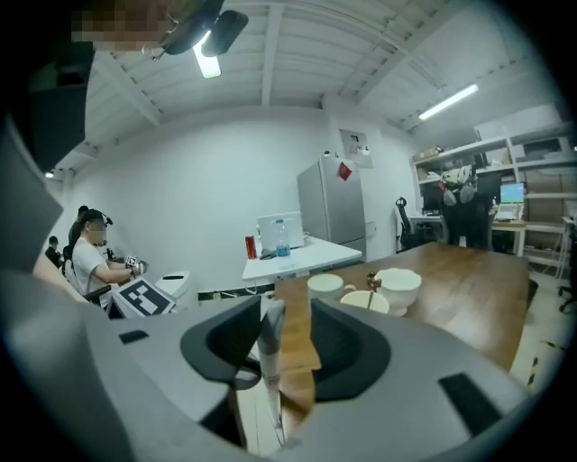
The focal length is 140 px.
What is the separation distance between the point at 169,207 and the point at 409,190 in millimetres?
4212

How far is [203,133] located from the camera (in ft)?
4.951

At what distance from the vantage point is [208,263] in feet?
5.332

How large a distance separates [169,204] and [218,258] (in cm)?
100.9

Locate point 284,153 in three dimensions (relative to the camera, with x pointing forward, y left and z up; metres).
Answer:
(1.718, 0.034, 1.022)

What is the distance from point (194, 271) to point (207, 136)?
185.8 cm

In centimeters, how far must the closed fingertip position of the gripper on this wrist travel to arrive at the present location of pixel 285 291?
39.7

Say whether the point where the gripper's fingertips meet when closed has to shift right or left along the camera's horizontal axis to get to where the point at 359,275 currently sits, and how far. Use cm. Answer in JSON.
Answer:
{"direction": "right", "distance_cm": 28.8}

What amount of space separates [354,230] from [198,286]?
2094 mm

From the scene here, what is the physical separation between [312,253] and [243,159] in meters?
1.520

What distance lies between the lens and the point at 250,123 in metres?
1.621

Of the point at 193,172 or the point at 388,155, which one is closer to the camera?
the point at 193,172

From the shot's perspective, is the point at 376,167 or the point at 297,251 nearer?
the point at 297,251

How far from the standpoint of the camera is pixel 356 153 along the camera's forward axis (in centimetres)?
173.6

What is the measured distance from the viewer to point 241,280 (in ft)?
5.653

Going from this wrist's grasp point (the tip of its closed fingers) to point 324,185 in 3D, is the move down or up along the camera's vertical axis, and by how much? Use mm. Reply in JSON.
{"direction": "up", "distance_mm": 455}

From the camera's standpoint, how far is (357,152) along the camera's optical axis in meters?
1.739

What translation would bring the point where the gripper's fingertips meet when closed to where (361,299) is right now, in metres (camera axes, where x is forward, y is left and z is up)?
(0.124, -0.154, -0.085)

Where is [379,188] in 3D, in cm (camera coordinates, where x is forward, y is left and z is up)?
(185.5, -144.4, 64.0)

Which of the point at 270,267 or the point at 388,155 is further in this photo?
the point at 388,155

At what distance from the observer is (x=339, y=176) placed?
125.0 cm

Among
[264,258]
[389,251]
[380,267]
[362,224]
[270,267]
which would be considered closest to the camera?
[380,267]

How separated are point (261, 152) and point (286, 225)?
1.284m

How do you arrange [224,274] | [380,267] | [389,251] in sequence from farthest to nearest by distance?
[389,251] → [224,274] → [380,267]

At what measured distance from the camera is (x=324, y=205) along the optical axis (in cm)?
125.0

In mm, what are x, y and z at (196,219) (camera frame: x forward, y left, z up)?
(1564, 1168, 119)

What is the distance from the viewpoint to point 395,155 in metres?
2.074
